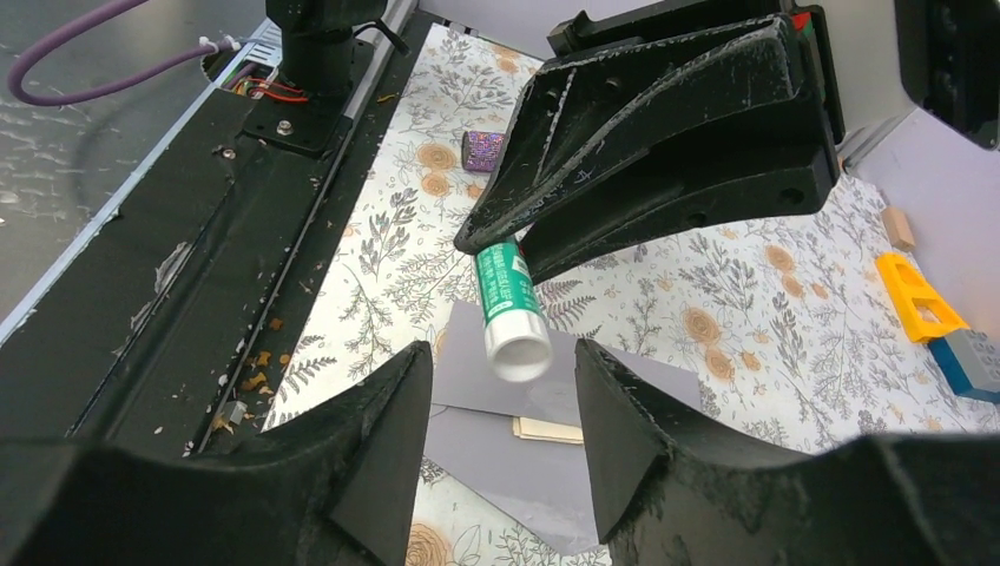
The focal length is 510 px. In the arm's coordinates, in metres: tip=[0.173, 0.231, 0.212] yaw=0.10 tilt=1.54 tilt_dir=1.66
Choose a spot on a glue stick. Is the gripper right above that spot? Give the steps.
Glue stick: at (519, 347)
Going straight down, the gripper lands at: (502, 351)
Gap right in the picture ≈ 0.005 m
Gap up in the picture ≈ 0.000 m
Picture right, in the arm's axes = (cos(yaw), sin(yaw)) = (cos(0.10), sin(0.10)) = (0.995, 0.100)
Picture up, in the arm's axes = (-sin(yaw), cos(yaw)) = (-0.100, 0.995)
Move = gap right · picture right + gap up · picture up = 0.005 · (0.995, 0.100) + 0.000 · (-0.100, 0.995) = (0.005, 0.001) m
Goal = tip + move = (0.173, 0.231) + (0.005, 0.001) = (0.178, 0.232) m
Length of the move = √(0.005² + 0.001²) = 0.005 m
Lined up (within 0.02 m)? 0.005 < 0.02, so yes
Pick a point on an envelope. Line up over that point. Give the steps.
Envelope: at (530, 476)
Going straight down, the gripper lands at: (502, 351)
Gap right in the picture ≈ 0.083 m
Gap up in the picture ≈ 0.034 m (as if seen from straight overhead; perspective puts the point's pixel below the landing spot)
Picture right, in the arm's axes = (cos(yaw), sin(yaw)) = (cos(0.10), sin(0.10)) = (0.995, 0.100)
Picture up, in the arm's axes = (-sin(yaw), cos(yaw)) = (-0.100, 0.995)
Move = gap right · picture right + gap up · picture up = 0.083 · (0.995, 0.100) + 0.034 · (-0.100, 0.995) = (0.079, 0.042) m
Goal = tip + move = (0.173, 0.231) + (0.079, 0.042) = (0.252, 0.273) m
Length of the move = √(0.079² + 0.042²) = 0.089 m
Lined up to begin with (within 0.02 m)? 0.089 ≥ 0.02, so no
